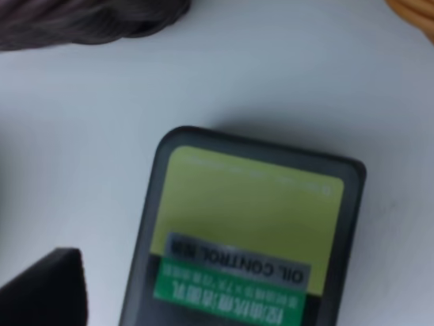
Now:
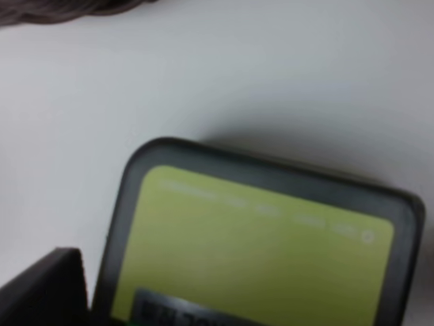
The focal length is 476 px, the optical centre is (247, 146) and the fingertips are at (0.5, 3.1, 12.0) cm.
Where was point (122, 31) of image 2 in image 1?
[150, 48]
